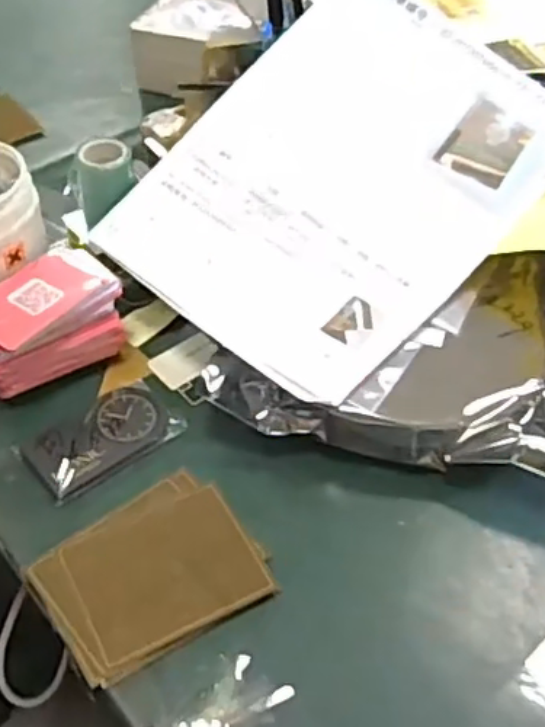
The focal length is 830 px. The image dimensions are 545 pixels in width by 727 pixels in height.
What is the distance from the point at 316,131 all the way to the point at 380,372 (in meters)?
0.184

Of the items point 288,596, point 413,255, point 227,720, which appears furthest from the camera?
point 413,255

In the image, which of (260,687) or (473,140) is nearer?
(260,687)

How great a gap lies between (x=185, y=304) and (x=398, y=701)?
0.851ft

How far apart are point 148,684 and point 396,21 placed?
47.1cm

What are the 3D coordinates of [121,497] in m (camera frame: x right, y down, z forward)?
(-0.089, 0.079, 0.483)

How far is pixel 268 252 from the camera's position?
1.797 ft

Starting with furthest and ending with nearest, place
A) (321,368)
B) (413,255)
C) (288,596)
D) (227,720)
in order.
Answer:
(413,255) → (321,368) → (288,596) → (227,720)

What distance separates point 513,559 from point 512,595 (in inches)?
0.93

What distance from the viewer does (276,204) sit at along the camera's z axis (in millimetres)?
557

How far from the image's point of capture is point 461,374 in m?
0.511

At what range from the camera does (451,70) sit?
59.2 centimetres

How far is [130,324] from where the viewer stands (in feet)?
1.922

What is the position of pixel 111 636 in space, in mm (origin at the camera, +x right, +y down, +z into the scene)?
(-83, 139, 422)

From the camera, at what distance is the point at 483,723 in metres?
0.410

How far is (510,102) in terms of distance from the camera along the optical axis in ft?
1.936

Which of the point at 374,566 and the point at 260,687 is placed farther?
the point at 374,566

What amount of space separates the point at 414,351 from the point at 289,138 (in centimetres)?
17.6

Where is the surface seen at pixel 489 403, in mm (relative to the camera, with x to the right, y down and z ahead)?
(125, 23, 491)

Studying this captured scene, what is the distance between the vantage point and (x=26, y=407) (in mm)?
532

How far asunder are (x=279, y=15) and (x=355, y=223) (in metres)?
0.204

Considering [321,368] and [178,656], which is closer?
[178,656]

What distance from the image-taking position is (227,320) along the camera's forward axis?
1.704 ft
